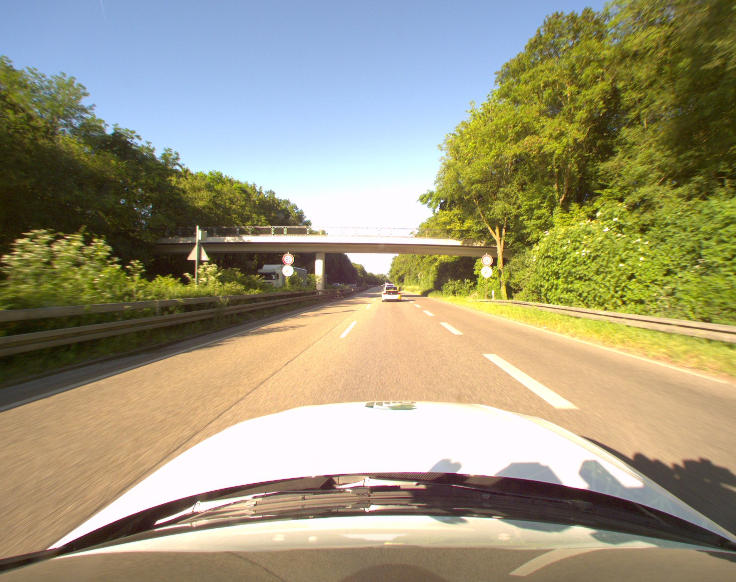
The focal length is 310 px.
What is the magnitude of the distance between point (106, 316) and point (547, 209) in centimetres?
2023

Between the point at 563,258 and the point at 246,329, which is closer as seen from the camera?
the point at 246,329

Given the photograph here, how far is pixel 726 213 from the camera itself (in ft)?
24.1

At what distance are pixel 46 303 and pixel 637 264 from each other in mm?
16496

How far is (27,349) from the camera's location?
5779 mm

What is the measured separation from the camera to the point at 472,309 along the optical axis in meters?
18.8

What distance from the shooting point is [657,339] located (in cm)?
625

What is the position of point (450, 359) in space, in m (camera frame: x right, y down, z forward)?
(1.73, 1.40, 6.35)

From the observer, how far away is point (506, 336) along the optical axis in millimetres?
9032

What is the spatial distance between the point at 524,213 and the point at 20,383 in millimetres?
24878

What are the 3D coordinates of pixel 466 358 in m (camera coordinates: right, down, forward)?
(2.08, 1.39, 6.39)

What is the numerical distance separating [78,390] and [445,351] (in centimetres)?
653

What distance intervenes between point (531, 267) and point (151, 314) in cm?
1824

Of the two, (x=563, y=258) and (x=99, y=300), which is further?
(x=563, y=258)

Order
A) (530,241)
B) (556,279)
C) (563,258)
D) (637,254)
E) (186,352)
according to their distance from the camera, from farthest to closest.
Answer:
(530,241), (556,279), (563,258), (637,254), (186,352)

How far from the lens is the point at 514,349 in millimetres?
7197

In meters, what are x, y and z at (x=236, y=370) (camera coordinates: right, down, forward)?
(-2.42, 1.45, 5.96)

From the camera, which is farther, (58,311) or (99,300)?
(99,300)

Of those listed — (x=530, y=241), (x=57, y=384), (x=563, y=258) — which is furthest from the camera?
(x=530, y=241)

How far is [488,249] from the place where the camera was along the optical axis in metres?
31.8

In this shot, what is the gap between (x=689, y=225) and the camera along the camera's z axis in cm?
995

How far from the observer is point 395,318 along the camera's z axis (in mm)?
14492

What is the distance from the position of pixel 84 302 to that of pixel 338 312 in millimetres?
11870
